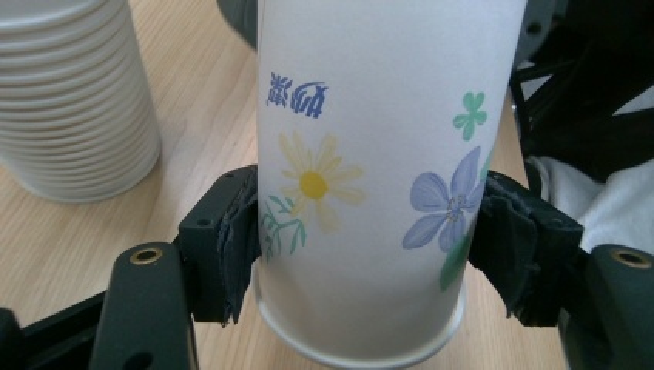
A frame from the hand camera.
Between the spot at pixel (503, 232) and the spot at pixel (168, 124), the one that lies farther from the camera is the spot at pixel (168, 124).
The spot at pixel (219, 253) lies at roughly 0.07 m from the camera.
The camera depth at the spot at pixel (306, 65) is 0.06 m.
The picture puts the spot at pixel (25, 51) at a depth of 0.10 m.
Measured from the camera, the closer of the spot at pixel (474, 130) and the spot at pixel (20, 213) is the spot at pixel (474, 130).
